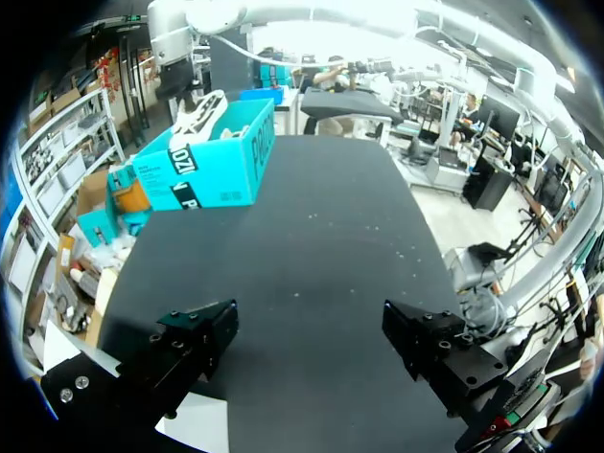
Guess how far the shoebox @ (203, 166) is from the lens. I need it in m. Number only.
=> 0.351
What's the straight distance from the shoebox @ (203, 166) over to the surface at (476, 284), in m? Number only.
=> 1.233
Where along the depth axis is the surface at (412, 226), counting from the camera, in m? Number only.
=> 0.391
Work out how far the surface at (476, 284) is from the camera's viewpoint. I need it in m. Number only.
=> 0.733
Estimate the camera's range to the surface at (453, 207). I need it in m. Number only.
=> 1.570
